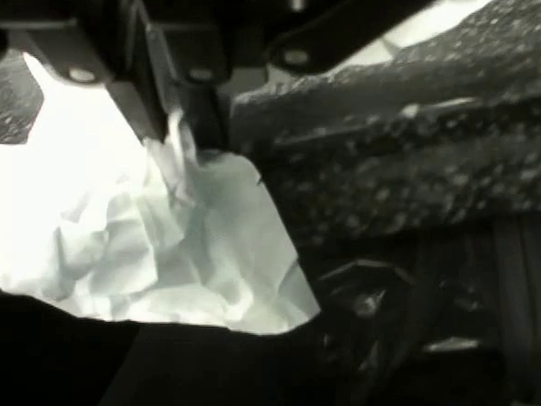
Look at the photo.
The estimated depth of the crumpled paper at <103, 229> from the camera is 166 mm.
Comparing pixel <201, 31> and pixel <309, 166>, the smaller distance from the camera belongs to pixel <201, 31>.
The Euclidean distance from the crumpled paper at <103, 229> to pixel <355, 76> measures 82 mm.
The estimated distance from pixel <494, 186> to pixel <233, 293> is 72 mm.
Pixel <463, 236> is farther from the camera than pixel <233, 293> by 437 mm.
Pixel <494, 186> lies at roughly 172 mm from the camera.
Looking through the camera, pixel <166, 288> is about 171 mm away.
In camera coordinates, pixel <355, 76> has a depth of 193 mm.
